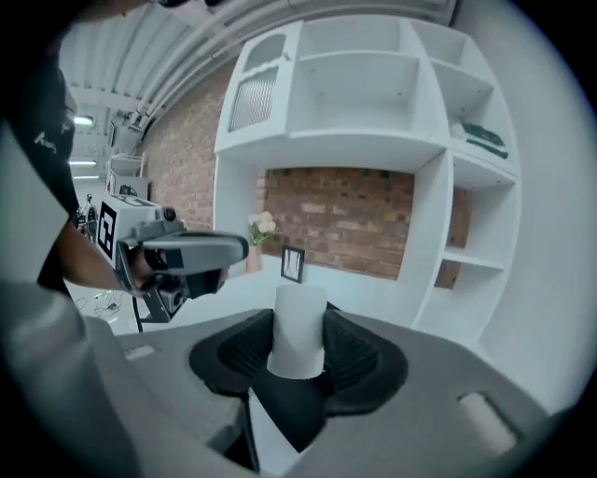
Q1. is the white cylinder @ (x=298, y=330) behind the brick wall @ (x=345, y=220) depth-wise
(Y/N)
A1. N

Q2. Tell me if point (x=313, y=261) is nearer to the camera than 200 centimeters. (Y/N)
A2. Y

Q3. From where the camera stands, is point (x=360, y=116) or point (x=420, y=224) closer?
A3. Between point (x=360, y=116) and point (x=420, y=224), the one more in the foreground is point (x=420, y=224).

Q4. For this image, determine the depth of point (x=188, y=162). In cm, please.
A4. Point (x=188, y=162) lies at roughly 102.7 centimeters from the camera.

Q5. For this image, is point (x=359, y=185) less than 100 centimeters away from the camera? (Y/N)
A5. Y

